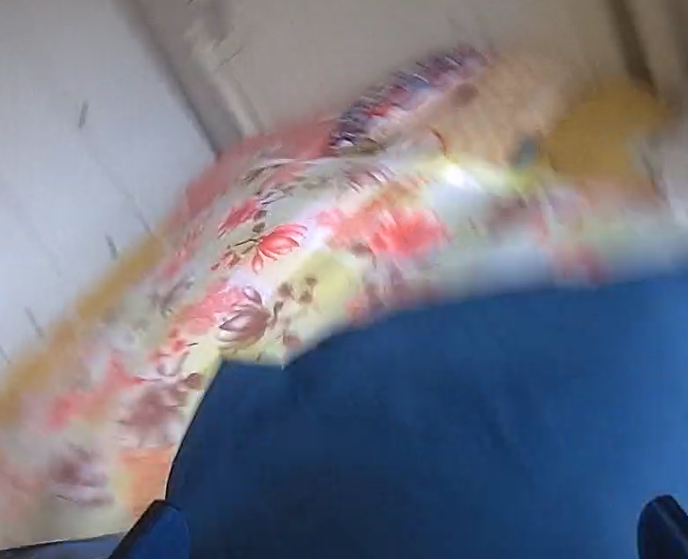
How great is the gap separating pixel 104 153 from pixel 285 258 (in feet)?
5.286

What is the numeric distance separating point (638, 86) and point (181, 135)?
5.480 ft

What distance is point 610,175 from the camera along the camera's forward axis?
2.754 ft

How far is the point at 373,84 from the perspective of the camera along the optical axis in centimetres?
151.1

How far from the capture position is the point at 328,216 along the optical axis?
25.58 inches

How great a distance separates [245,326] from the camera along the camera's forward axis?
57.9cm

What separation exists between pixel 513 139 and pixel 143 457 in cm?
83.0

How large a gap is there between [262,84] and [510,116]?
109.9 cm

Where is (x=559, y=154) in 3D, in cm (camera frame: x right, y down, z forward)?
(39.5, -24.3, 95.5)

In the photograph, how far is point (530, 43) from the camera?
1.103 m

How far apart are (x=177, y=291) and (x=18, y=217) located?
4.845 ft

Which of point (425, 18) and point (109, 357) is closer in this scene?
point (109, 357)

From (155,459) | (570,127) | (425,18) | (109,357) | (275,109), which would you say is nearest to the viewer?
(155,459)

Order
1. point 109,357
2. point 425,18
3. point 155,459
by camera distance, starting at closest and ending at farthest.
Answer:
point 155,459 → point 109,357 → point 425,18

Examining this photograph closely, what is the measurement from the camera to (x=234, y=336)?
57.4 centimetres

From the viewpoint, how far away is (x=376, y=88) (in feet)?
4.942

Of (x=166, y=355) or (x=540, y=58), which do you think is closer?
(x=166, y=355)

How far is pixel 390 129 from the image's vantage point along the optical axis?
1061 millimetres

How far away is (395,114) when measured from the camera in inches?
42.77

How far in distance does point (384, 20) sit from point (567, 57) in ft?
1.663

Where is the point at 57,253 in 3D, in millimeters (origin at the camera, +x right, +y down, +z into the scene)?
(-1067, -124, 1843)

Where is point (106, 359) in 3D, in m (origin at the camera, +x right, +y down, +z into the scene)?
(-0.309, 0.094, 0.655)

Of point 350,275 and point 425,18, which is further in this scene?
point 425,18
